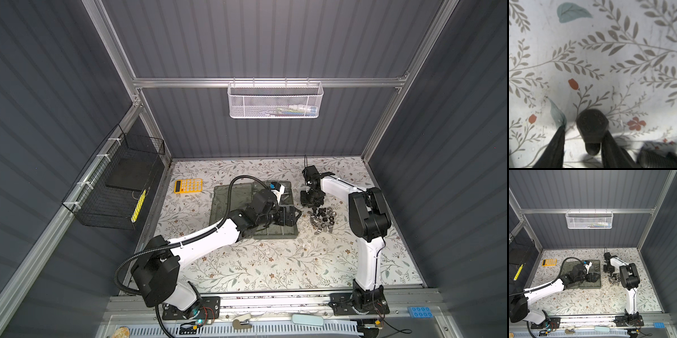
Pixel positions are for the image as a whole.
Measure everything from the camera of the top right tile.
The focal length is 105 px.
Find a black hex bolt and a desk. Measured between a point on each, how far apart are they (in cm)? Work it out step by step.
Black hex bolt: at (592, 123), depth: about 8.2 cm
Desk: at (632, 29), depth: about 7.1 cm
Difference in the image plane: about 7.0 cm
Depth difference = 8.2 - 7.1 = 1.1 cm
Total distance = sqrt(difference in the image plane^2 + depth difference^2) = sqrt(7.0^2 + 1.1^2) = 7.1 cm
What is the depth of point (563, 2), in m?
0.069
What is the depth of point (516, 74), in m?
0.084
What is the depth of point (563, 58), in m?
0.079
